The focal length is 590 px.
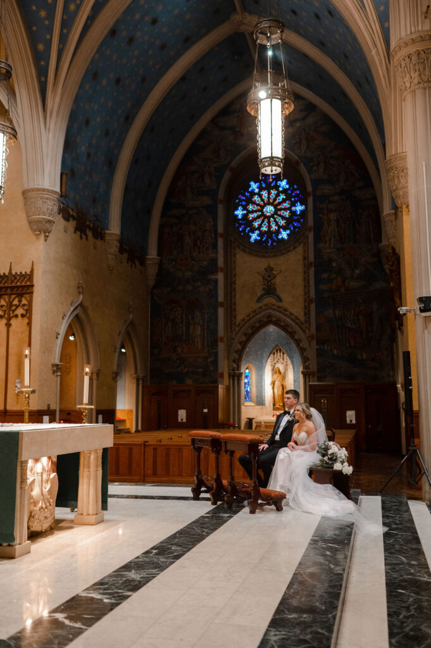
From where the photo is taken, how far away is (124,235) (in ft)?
60.6

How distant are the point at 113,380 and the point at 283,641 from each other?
46.9 feet

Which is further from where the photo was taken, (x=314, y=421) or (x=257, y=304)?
(x=257, y=304)

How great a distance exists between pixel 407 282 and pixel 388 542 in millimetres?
6223

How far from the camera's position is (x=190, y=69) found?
60.0ft

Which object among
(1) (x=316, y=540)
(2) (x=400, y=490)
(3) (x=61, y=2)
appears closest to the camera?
(1) (x=316, y=540)

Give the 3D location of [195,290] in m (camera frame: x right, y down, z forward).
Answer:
(-0.67, -1.16, 20.30)

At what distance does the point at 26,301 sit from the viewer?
44.9 feet

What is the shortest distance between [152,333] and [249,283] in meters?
3.75

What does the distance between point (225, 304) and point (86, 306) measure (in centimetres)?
594

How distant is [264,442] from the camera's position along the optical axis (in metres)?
7.82

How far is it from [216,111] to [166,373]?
9.17m

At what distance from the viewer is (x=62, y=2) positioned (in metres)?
13.2

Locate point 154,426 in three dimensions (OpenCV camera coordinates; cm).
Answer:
(-207, 345, 1998)

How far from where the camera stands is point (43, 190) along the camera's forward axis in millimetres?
13719

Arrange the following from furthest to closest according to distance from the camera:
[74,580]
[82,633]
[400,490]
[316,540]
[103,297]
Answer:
1. [103,297]
2. [400,490]
3. [316,540]
4. [74,580]
5. [82,633]

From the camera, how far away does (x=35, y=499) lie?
19.3 feet

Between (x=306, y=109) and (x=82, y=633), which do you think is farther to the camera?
(x=306, y=109)

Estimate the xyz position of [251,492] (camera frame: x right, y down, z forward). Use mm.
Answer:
(443, 2062, 7273)

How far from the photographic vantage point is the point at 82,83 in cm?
1491

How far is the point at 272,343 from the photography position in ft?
84.5

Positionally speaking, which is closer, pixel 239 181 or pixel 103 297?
pixel 103 297

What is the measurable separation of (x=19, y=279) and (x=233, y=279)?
854 centimetres
